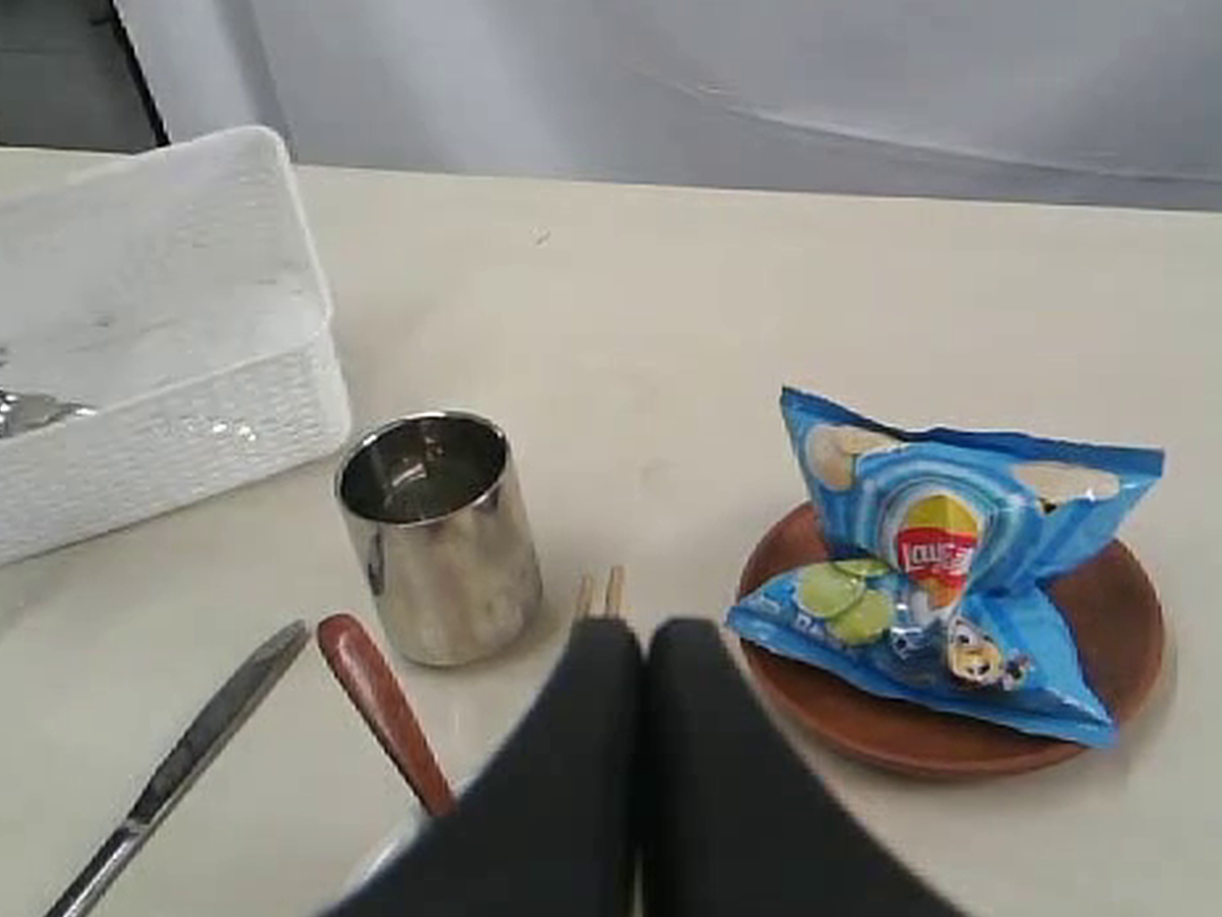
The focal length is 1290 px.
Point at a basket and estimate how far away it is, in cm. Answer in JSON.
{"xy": [154, 291], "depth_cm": 70.6}
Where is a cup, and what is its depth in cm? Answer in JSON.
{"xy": [430, 491], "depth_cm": 52.3}
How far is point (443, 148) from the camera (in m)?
1.123
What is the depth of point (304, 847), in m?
0.450
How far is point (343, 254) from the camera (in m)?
0.796
